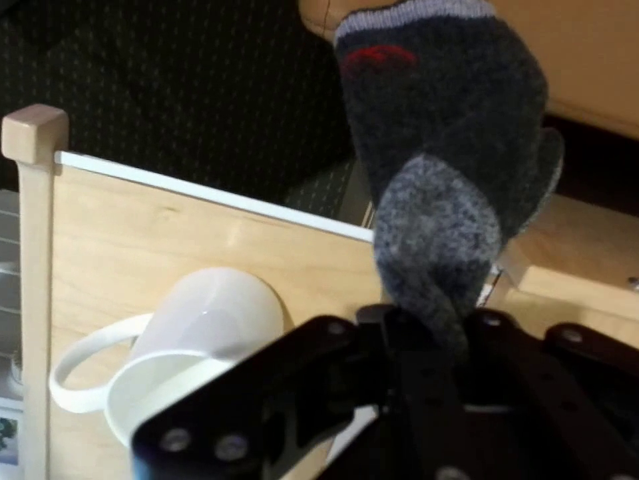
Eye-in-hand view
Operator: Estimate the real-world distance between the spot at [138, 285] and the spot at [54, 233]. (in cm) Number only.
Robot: 6.3
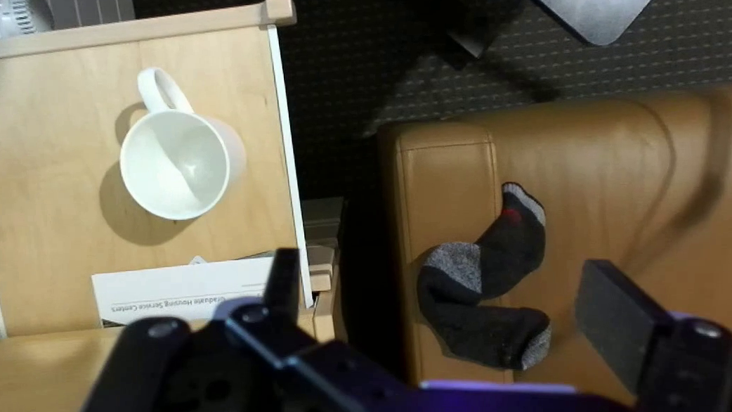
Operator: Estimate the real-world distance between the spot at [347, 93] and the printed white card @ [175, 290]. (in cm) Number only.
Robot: 75.8
